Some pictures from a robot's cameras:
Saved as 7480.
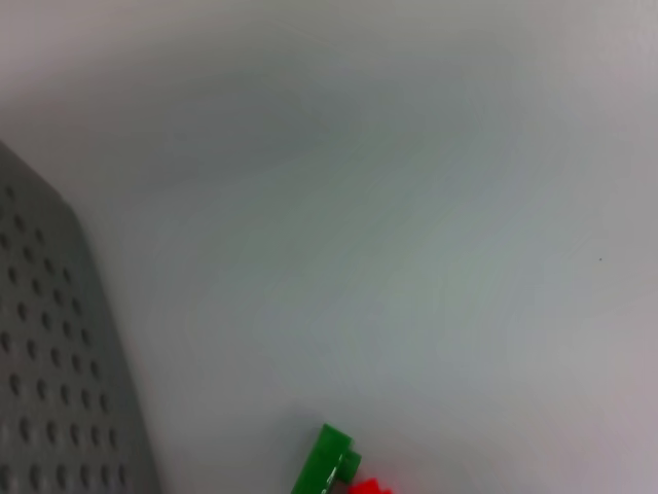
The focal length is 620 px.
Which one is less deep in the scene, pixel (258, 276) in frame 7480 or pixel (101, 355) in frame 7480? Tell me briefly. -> pixel (101, 355) in frame 7480
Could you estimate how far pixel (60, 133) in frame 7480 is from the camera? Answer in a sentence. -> It's 247 mm away.
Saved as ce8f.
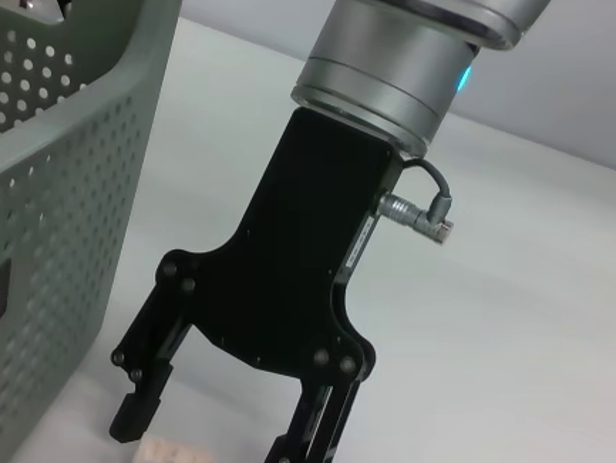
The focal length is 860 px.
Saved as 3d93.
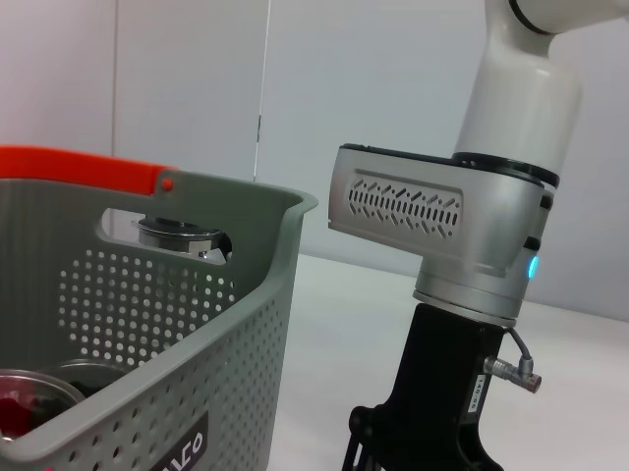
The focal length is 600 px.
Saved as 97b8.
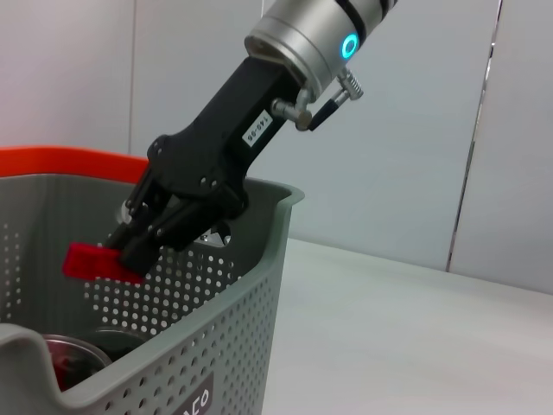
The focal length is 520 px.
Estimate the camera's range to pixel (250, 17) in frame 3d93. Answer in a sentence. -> Its depth is about 905 mm.
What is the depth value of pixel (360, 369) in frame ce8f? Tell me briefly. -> 292 mm or so.
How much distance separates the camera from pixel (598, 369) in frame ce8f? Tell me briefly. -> Maybe 514 mm.
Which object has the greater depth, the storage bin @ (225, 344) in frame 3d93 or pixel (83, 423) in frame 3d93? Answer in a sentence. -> The storage bin @ (225, 344) in frame 3d93 is the more distant one.
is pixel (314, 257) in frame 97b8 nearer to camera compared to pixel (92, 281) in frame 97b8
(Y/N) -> N
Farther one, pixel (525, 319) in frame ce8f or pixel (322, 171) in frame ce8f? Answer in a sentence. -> Pixel (525, 319) in frame ce8f is the more distant one.
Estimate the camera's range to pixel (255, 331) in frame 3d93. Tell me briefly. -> Maybe 313 mm.
